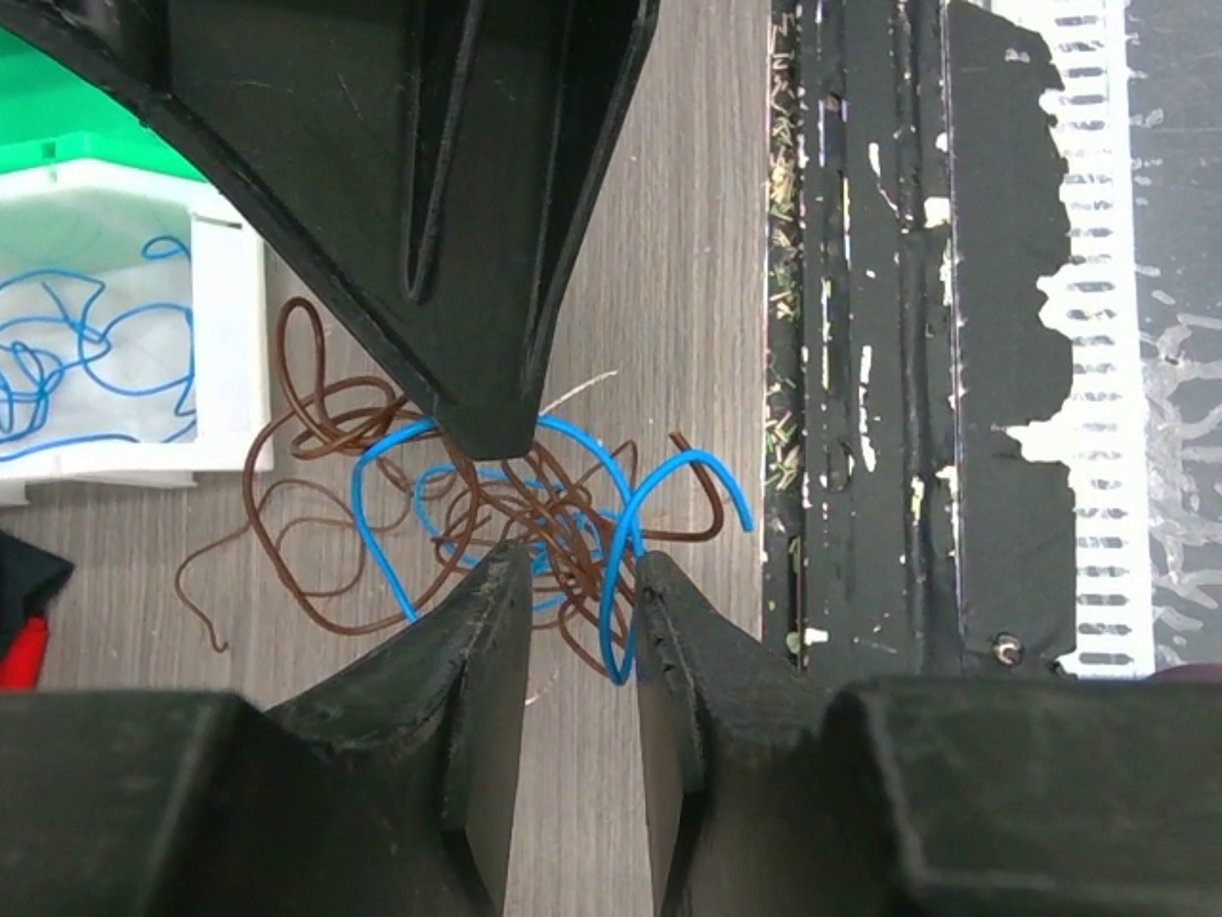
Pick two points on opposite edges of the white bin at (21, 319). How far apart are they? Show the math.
Real size ≈ 12.2 cm
Opposite edges: (17, 172), (26, 482)
Apparent size = √((26 − 17)² + (482 − 172)²) = 310 px
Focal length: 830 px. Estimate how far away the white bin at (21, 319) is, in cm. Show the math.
Distance from the camera = focal length × real size / apparent size = 830 × 12.2 / 310 = 32.7 cm
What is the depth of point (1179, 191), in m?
0.316
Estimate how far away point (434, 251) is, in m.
0.119
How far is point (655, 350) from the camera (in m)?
0.348
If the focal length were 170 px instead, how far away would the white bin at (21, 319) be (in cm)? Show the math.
Distance from the camera = focal length × real size / apparent size = 170 × 12.2 / 310 = 6.7 cm
